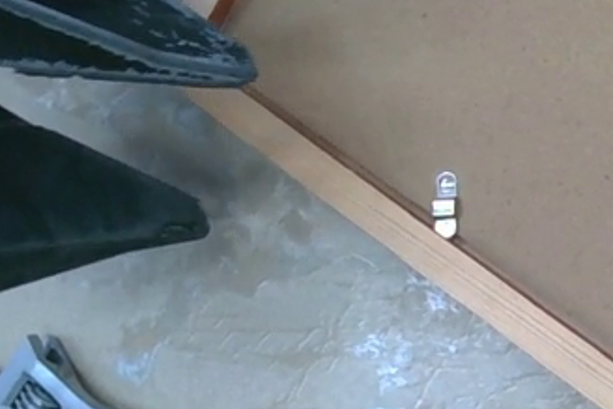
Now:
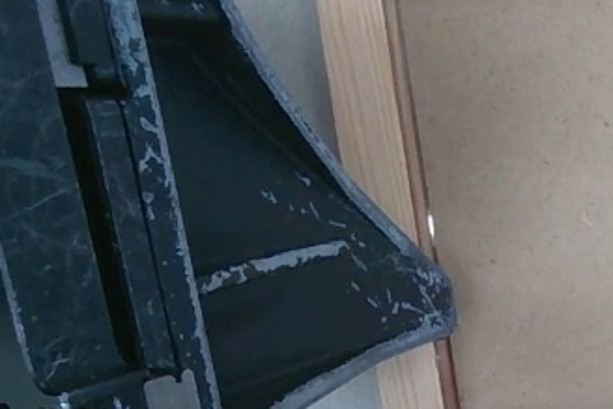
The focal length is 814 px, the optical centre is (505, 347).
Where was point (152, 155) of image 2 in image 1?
moved
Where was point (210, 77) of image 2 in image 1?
moved
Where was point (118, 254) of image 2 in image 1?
moved
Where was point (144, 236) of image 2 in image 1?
moved
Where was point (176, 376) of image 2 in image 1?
moved
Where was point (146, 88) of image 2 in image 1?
moved
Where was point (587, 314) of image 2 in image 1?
out of view
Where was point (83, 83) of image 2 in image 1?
moved
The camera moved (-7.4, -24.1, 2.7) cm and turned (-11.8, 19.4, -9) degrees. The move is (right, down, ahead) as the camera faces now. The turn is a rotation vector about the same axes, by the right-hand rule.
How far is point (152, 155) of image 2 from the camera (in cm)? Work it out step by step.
Same point in image 1: it moved, so can't triangulate
Estimated depth ≈ 10.1 cm
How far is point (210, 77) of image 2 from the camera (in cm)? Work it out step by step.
Same point in image 1: it moved, so can't triangulate
Estimated depth ≈ 12.7 cm
